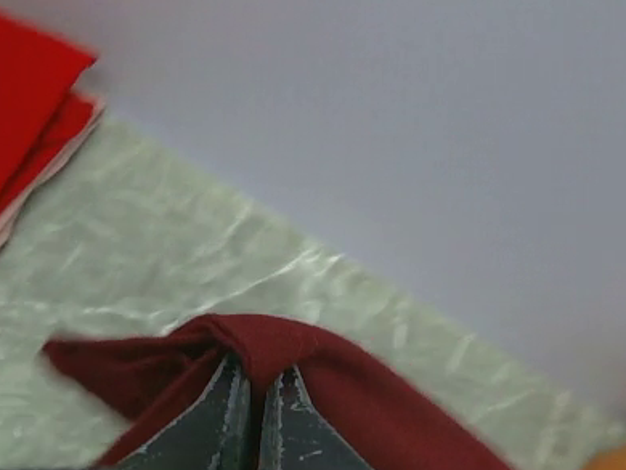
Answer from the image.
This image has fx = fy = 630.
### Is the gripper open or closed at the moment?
Closed, pinching dark red fabric

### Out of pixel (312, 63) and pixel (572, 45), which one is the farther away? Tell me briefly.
Pixel (312, 63), I'd say.

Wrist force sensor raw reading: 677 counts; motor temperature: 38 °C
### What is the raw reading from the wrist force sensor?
677 counts

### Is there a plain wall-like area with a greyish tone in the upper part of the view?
Yes

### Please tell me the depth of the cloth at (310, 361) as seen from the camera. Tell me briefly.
Estimated at 17.0 centimeters.

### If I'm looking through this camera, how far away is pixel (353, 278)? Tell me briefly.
About 63.3 centimeters from the camera.

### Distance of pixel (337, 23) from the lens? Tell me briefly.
Estimated at 43.3 centimeters.

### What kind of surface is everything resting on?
It is a pale greenish-grey surface that looks wrinkled and slightly shiny.

